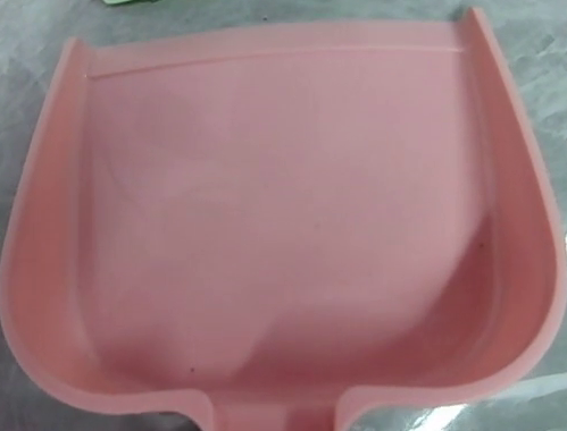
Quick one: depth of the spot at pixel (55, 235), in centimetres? Roughly 12.9cm from the viewpoint.
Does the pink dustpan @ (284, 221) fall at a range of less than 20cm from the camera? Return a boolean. True
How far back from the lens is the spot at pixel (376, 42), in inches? 5.9in from the camera.
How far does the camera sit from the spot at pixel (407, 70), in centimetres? Around 14.7cm.
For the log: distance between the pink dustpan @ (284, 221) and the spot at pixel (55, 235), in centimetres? It comes to 6.8cm.
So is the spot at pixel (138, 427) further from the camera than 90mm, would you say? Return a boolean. True
